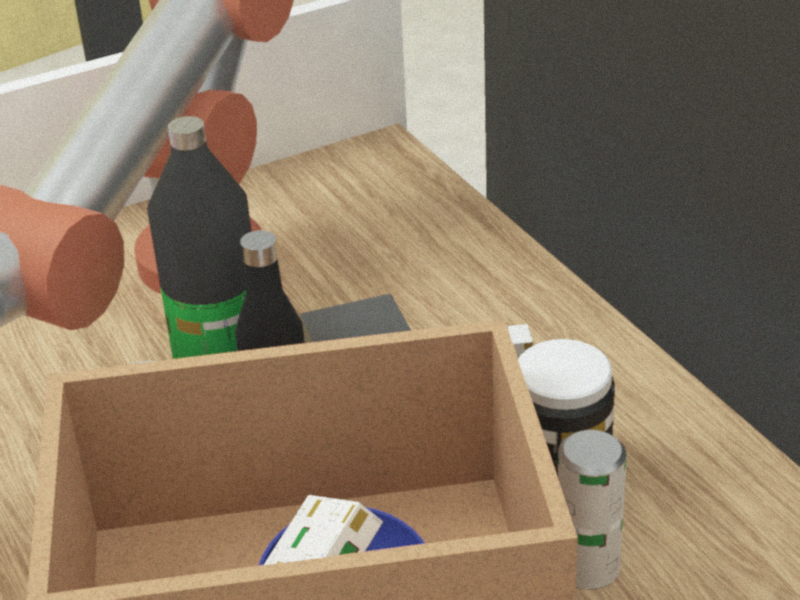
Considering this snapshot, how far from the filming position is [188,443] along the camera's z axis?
1.251 m

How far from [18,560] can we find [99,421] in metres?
0.155

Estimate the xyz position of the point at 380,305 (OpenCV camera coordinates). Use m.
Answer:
(-0.019, 0.005, 1.445)

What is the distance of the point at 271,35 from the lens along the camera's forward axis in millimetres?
1530

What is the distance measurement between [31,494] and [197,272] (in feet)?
0.861

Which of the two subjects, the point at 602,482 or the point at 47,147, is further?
the point at 47,147

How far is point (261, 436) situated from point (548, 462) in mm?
282

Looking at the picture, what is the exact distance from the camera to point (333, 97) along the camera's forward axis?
5.914 ft

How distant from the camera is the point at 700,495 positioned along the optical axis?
1.299 meters

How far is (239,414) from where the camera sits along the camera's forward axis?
124.0 cm

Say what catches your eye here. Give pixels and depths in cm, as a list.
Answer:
- bottle (198, 244): 126.3 cm

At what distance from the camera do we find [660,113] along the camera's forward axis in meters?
1.591

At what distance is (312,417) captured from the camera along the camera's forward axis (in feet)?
4.111

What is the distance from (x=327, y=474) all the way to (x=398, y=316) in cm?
20.3

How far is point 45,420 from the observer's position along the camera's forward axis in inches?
45.59

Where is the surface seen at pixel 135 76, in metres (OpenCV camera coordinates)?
(-0.250, -0.211, 1.397)

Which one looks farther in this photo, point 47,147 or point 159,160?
point 47,147

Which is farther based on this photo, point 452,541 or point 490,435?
point 490,435
